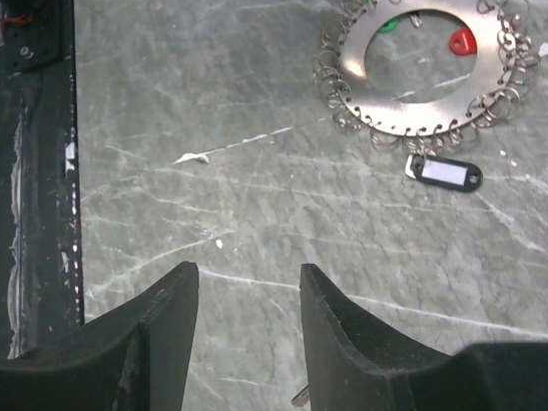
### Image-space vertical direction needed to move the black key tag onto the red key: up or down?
up

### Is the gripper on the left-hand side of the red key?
yes

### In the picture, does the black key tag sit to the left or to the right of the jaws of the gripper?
right

